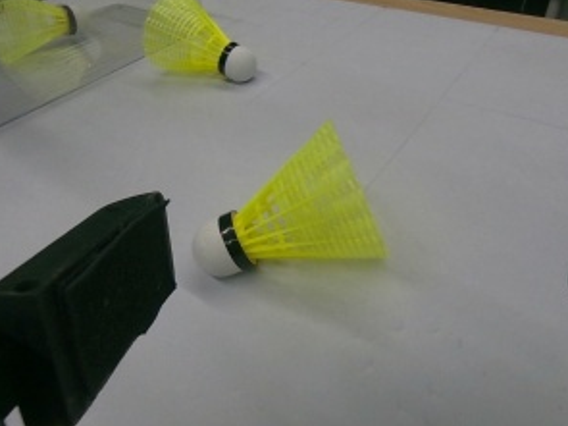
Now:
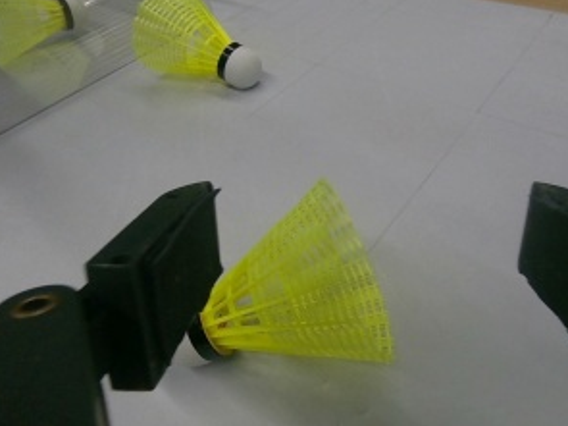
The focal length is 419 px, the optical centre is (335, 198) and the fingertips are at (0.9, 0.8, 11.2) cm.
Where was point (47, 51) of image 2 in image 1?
[50, 52]
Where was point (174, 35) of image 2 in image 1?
[181, 34]
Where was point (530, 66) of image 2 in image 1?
[482, 66]
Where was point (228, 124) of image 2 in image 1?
[229, 109]
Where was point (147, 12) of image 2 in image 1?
[157, 14]
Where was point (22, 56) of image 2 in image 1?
[27, 56]
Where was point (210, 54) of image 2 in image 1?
[212, 52]
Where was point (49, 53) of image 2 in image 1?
[52, 54]
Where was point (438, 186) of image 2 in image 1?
[414, 150]
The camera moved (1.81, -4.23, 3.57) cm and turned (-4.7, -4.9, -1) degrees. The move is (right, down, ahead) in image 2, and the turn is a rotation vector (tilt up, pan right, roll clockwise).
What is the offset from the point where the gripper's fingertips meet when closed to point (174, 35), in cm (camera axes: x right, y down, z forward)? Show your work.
In image 1: (181, 34)
Lens distortion: small
Corrected for the turn = (181, 34) rotated by (4.7, 4.9, 1) degrees = (219, -4)
Parallax in x = 219 - 174 = 45 px
Pixels from centre = 219 - 335 = -116 px
Depth = (focal length * move right - pixels from centre * move ahead) / parallax = (419 * 1.81 - (-116) * 3.57) / 45 = (758.39 - (-414.12)) / 45 = 1172.51 / 45 = 26.1 cm
Right of the camera = (x - centre x) * depth / focal length = (174 - 335) * 26.1 / 419 = -10.0 cm
Down from the camera = (y - centre y) * depth / focal length = (35 - 198) * 26.1 / 419 = -10.2 cm
Offset = (right, down, depth) - fingertips = (-10.0, -10.2, 26.1) - (0.9, 0.8, 11.2) = (-10.9, -11.0, 14.9) cm
If I closed now, would that point be between the fingertips? no
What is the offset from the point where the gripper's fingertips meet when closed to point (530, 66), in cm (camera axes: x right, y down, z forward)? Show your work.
In image 1: (482, 66)
Lens distortion: small
Corrected for the turn = (482, 66) rotated by (4.7, 4.9, 1) degrees = (532, 25)
Parallax in y = 25 - 66 = -41 px
Pixels from centre = 25 - 198 = -173 px
Depth = (focal length * move down - pixels from centre * move ahead) / parallax = (419 * (-4.23) - (-173) * 3.57) / (-41) = (-1772.37 - (-617.61)) / (-41) = -1154.76 / (-41) = 28.2 cm
Right of the camera ~ 13.3 cm
Down from the camera ~ -9.0 cm
Offset = (right, down, depth) - fingertips = (13.3, -9.0, 28.2) - (0.9, 0.8, 11.2) = (12.4, -9.8, 17.0) cm
If I closed now, would that point be between the fingertips? no
